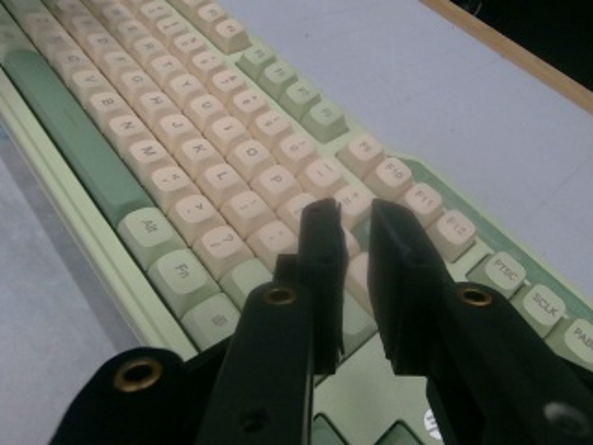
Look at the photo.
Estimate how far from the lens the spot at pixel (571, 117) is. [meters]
The spot at pixel (571, 117) sits about 0.325 m away.
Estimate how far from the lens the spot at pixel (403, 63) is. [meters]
The spot at pixel (403, 63) sits about 0.327 m away.
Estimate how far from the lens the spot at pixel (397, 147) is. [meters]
The spot at pixel (397, 147) sits about 0.258 m away.
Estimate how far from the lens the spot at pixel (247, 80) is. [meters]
The spot at pixel (247, 80) sits about 0.223 m away.
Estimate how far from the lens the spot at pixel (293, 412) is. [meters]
The spot at pixel (293, 412) sits about 0.049 m away.
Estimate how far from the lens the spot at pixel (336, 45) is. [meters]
The spot at pixel (336, 45) sits about 0.325 m away.
